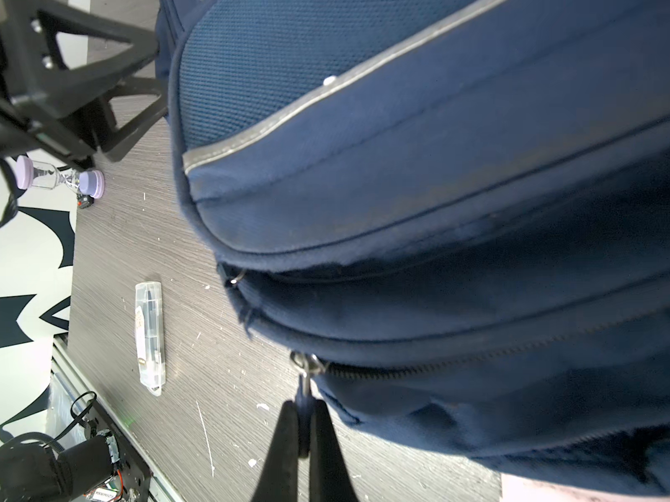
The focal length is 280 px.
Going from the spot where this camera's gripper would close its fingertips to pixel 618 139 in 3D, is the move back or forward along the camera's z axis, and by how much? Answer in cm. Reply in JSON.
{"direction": "back", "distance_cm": 1.9}

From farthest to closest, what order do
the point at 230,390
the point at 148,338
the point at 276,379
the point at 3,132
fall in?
the point at 148,338, the point at 230,390, the point at 276,379, the point at 3,132

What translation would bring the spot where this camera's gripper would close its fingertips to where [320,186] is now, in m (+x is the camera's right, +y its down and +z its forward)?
(0.006, -0.071, 0.001)

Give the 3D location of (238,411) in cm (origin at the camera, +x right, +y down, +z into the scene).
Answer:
(-10.4, 16.0, 28.9)

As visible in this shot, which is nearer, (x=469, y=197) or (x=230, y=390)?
(x=469, y=197)

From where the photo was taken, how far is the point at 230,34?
0.110m

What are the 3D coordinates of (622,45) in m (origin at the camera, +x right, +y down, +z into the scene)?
(0.067, -0.045, 0.075)

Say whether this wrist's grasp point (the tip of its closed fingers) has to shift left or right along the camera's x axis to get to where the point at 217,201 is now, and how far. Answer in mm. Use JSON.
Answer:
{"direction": "left", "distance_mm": 34}

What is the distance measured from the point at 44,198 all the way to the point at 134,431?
1.494ft

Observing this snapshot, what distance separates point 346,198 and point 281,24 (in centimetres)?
7.0

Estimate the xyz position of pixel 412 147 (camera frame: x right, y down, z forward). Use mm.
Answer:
(22, -28, 85)

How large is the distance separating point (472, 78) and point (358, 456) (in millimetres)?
245

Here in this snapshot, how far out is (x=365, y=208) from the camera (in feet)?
0.286

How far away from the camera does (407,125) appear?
8.7cm

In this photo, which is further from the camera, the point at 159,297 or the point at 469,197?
the point at 159,297

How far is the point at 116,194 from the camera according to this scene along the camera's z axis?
41.5 centimetres

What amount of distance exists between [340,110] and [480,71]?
39mm

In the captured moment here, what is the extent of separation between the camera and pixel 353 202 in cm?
8.9

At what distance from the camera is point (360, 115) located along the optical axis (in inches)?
3.50

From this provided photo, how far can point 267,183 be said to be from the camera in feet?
0.332

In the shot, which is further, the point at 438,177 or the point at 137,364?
the point at 137,364

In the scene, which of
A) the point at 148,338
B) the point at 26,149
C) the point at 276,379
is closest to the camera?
the point at 26,149

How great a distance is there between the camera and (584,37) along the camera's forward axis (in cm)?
7.6

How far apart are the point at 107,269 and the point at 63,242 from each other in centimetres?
22.4

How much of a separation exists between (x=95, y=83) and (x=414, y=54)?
0.186 meters

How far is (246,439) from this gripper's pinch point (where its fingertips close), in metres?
0.246

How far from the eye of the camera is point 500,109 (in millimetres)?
79
